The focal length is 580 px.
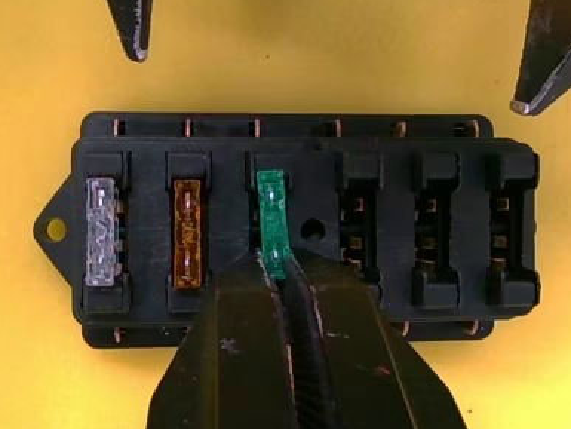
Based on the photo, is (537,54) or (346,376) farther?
(537,54)

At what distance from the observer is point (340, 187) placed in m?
0.12

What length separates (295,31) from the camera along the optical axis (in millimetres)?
137

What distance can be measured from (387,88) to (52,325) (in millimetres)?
95

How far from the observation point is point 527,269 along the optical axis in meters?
0.12

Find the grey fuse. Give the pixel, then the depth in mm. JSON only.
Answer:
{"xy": [101, 232], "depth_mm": 104}

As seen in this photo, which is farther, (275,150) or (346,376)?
(275,150)

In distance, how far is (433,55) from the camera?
0.14m

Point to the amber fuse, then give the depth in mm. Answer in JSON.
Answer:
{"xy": [187, 235], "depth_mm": 110}

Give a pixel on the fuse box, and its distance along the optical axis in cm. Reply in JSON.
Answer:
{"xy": [298, 229], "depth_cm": 11.6}

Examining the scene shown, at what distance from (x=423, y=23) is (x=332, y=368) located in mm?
102

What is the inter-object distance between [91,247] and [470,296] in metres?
0.07

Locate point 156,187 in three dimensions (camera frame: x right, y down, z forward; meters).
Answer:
(-0.025, -0.005, 0.110)

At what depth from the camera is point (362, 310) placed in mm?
76

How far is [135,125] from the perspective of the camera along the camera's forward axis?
0.393 feet

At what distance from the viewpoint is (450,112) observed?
14.2cm

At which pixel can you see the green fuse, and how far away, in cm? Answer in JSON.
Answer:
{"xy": [272, 244], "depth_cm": 10.9}

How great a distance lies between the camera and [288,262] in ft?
0.34

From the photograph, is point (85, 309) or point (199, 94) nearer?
point (85, 309)

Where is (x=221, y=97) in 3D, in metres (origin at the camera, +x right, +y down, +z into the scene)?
(-0.015, -0.027, 0.133)

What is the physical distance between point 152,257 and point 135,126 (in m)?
0.03
